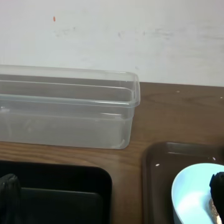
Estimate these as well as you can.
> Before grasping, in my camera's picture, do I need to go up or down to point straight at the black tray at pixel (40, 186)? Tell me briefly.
Down in the wrist-cam view.
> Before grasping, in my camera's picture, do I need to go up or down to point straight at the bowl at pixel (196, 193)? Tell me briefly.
Down in the wrist-cam view.
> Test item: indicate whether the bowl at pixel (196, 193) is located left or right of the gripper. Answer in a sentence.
I'm going with right.
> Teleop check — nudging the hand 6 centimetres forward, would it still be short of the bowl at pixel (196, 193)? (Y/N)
Y
